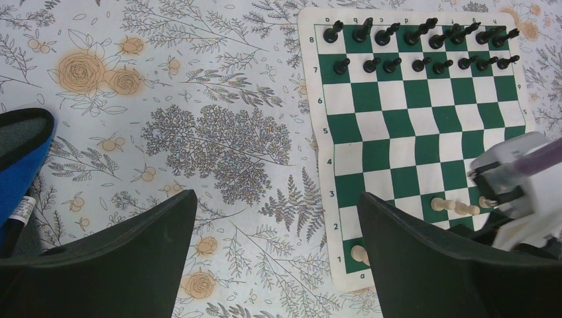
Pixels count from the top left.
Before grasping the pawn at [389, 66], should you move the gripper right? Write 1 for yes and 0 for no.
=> 1
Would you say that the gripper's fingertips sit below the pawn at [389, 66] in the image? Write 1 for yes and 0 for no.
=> 1.
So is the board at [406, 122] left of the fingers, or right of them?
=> Right, that's it.
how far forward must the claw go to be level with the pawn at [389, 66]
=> 23.6 cm.
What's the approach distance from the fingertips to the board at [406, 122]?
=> Around 18.6 cm forward.
